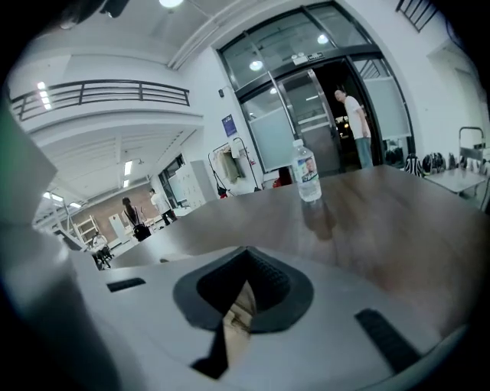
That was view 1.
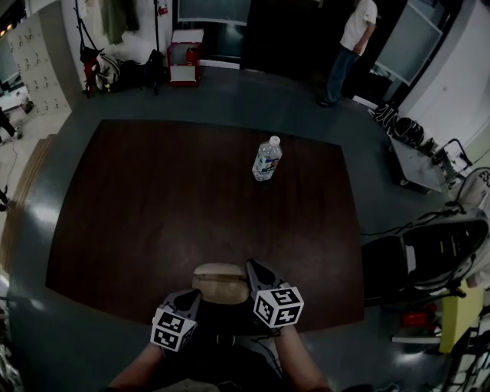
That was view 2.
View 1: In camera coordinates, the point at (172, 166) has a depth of 4.95m.
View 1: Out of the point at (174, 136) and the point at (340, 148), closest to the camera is the point at (340, 148).
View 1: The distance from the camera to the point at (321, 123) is 1.84m.
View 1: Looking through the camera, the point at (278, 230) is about 0.28m away.
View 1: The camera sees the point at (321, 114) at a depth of 1.76m.
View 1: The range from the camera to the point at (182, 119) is 2.29m.
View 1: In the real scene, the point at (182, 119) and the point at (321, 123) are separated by 3.06m, point to point.
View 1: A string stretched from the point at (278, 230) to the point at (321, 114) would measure 2.58m.
